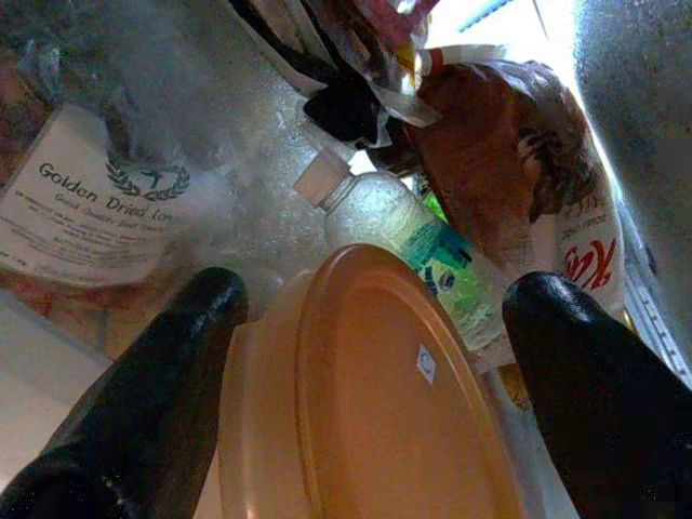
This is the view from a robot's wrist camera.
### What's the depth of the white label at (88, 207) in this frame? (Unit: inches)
approximately 6.4 inches

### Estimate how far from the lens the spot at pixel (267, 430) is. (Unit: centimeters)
approximately 8.0 centimeters

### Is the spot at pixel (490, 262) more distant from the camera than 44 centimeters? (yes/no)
no

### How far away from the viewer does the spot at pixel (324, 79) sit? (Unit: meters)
approximately 0.260 meters

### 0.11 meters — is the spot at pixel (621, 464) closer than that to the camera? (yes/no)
yes

